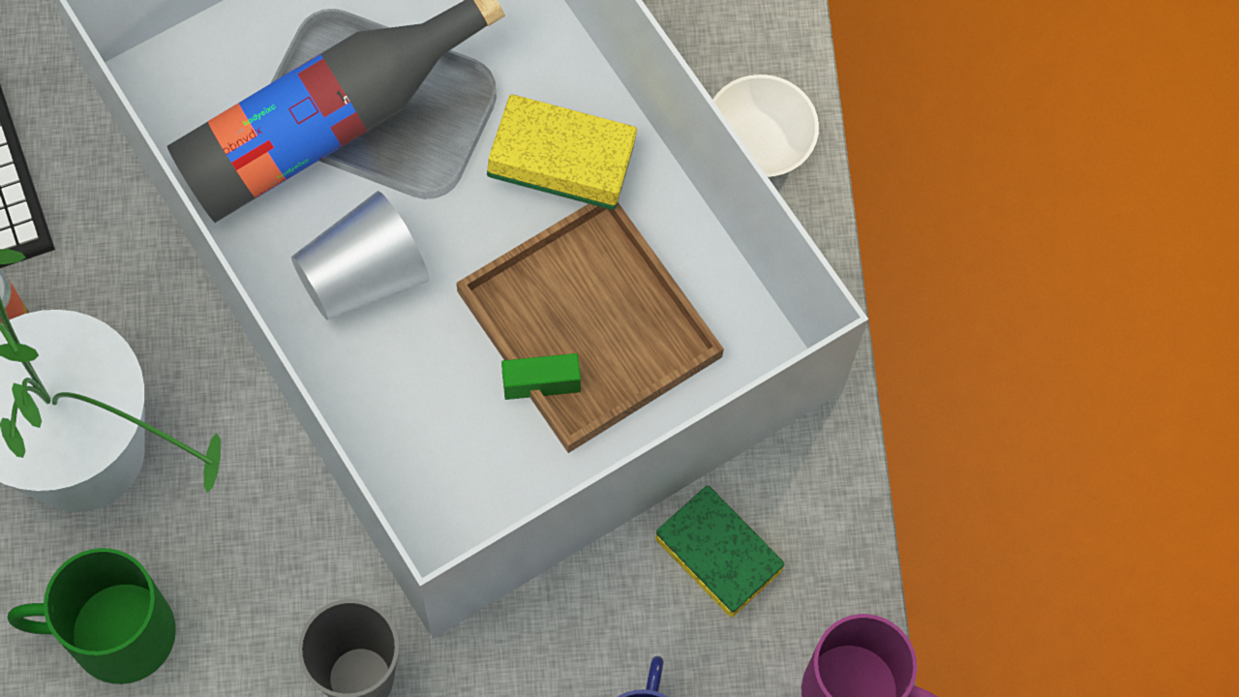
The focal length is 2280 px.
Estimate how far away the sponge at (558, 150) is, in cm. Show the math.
True size ≈ 11.4 cm
Edge pixels: (496, 134), (626, 169)
Size in pixels = √((626 - 496)² + (169 - 134)²) = 135 px
Depth = focal length · true size / size in pixels = 2280 · 11.4 / 135 = 192.5 cm
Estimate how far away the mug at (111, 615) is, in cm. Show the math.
True size ≈ 11.5 cm
Edge pixels: (51, 578), (169, 652)
Size in pixels = √((169 - 51)² + (652 - 578)²) = 139 px
Depth = focal length · true size / size in pixels = 2280 · 11.5 / 139 = 188.6 cm
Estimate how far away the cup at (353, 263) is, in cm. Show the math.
True size ≈ 9.5 cm
Edge pixels: (307, 290), (409, 232)
Size in pixels = √((409 - 307)² + (290 - 232)²) = 117 px
Depth = focal length · true size / size in pixels = 2280 · 9.5 / 117 = 185.1 cm
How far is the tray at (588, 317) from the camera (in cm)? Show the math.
True size ≈ 17.6 cm
Edge pixels: (533, 237), (647, 403)
Size in pixels = √((647 - 533)² + (403 - 237)²) = 201 px
Depth = focal length · true size / size in pixels = 2280 · 17.6 / 201 = 199.6 cm
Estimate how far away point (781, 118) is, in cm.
199.7
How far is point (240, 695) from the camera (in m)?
1.812
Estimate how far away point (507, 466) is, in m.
1.881
